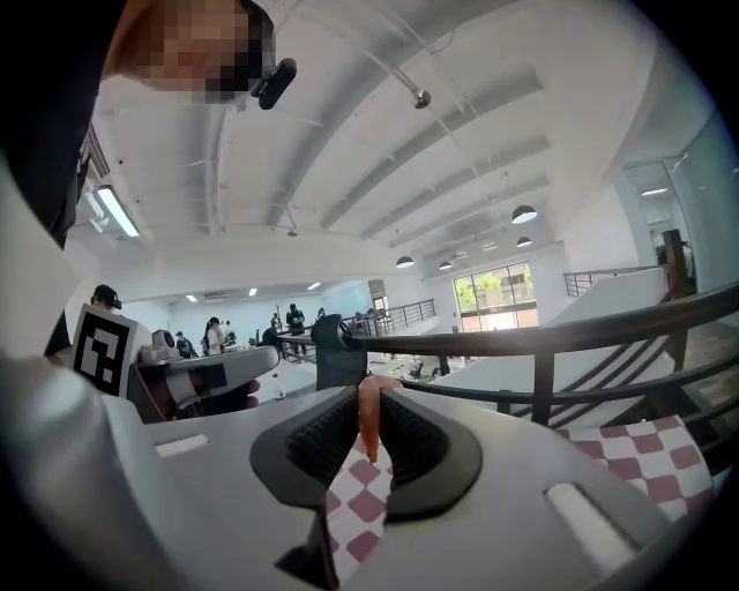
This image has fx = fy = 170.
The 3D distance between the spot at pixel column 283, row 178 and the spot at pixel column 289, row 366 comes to 9.8 feet.
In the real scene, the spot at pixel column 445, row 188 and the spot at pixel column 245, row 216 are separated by 14.7 feet, point to point.
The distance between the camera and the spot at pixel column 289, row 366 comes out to 5.3 feet.
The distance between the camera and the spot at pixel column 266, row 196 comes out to 9.0 feet.
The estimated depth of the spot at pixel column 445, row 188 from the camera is 11.3 feet.
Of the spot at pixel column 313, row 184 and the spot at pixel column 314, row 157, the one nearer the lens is the spot at pixel column 314, row 157.
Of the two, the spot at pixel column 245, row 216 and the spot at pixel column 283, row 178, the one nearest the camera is the spot at pixel column 283, row 178.
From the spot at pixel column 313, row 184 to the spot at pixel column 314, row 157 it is 3.0 feet.
